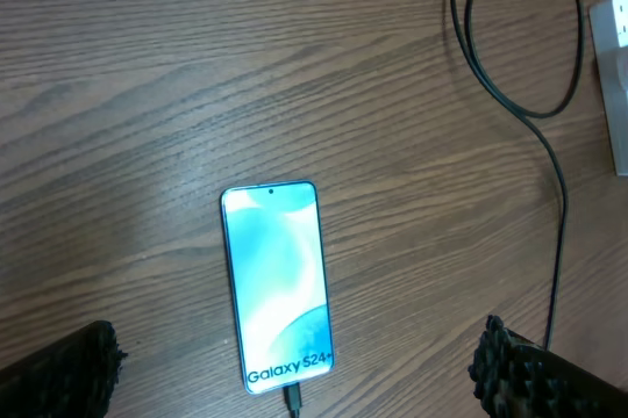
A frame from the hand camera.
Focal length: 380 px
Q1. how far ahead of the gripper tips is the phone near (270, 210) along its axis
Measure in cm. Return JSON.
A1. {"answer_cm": 18.6}

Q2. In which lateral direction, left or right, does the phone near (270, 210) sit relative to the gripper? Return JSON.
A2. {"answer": "left"}

